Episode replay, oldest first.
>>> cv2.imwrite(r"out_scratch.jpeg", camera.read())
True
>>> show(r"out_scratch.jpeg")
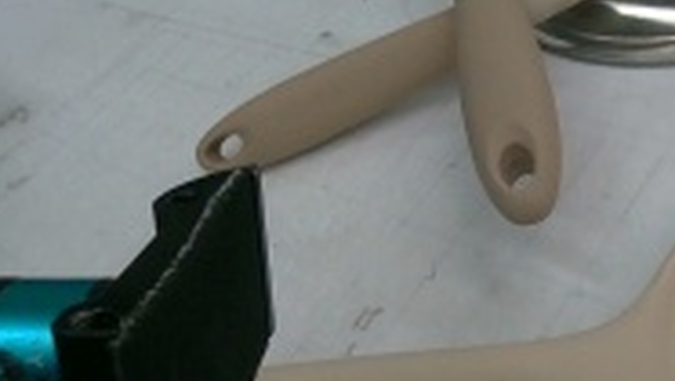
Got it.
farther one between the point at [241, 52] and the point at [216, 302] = the point at [241, 52]
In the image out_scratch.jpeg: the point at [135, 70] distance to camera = 36.5 cm
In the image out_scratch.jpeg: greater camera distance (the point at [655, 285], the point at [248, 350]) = the point at [655, 285]
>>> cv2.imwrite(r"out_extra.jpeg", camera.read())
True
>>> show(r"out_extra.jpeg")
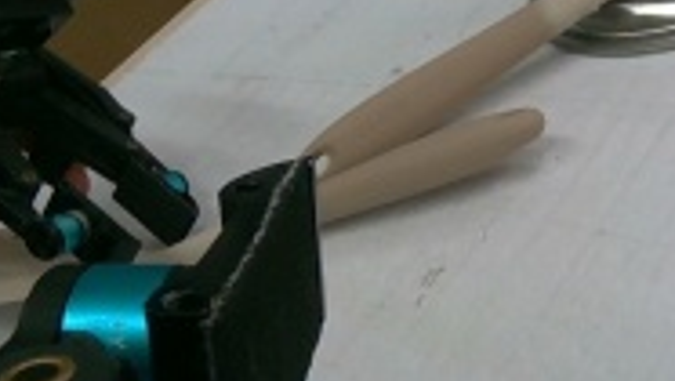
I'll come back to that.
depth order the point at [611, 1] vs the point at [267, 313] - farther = the point at [611, 1]
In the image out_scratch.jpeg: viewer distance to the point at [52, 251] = 29.4 cm
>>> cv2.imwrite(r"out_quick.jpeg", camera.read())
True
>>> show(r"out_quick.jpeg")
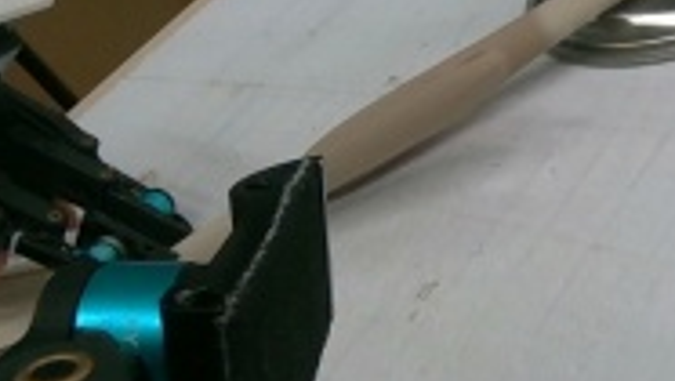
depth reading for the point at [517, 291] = 22.6 cm
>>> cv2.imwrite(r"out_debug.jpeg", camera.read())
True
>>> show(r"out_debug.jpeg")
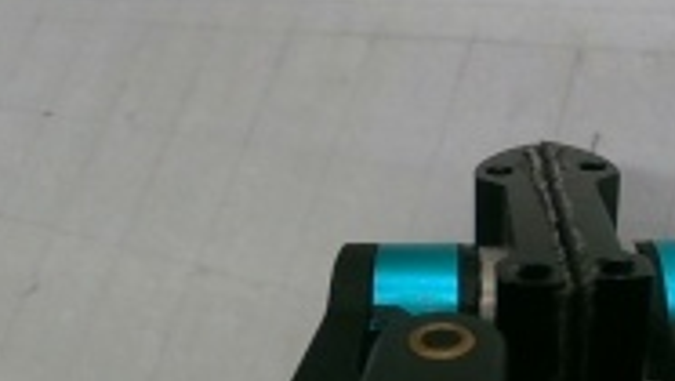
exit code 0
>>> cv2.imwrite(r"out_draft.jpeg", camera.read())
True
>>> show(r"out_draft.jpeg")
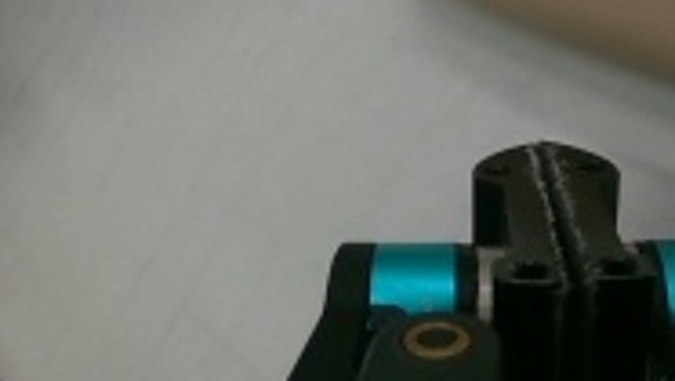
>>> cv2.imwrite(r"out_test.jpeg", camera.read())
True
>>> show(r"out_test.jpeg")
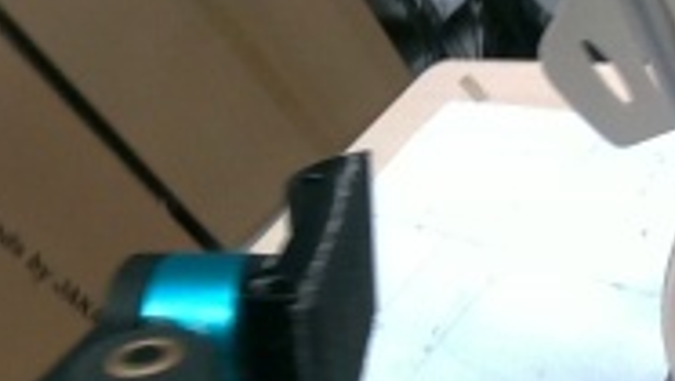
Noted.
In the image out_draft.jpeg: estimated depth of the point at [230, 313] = 17.0 cm
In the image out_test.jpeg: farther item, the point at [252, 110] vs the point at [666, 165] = the point at [252, 110]
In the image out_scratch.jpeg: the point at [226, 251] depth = 9.2 cm
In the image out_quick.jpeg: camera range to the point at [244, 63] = 49.2 cm
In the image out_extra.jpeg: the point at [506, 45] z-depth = 28.9 cm
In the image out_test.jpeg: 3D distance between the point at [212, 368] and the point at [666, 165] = 44.2 cm
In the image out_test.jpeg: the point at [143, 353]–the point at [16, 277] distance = 200.8 cm
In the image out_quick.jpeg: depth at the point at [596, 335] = 19.8 cm
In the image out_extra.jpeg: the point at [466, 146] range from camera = 26.1 cm
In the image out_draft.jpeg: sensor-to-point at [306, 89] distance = 17.9 cm
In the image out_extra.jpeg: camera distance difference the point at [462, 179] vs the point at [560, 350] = 7.7 cm
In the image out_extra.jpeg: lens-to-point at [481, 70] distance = 29.4 cm
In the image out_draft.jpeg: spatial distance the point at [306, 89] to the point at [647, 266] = 11.6 cm
